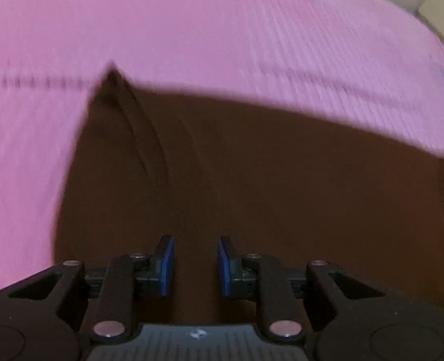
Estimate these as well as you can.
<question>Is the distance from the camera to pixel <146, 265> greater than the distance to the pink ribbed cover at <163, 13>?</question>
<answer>No</answer>
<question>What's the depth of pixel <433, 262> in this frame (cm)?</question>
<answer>Approximately 23.2 cm</answer>
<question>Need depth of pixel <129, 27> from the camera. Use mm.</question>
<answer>Approximately 336 mm</answer>
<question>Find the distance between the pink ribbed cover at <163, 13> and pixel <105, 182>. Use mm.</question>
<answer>Approximately 301 mm</answer>
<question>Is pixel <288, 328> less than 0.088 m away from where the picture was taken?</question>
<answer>Yes</answer>
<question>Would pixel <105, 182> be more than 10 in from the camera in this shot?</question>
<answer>No</answer>
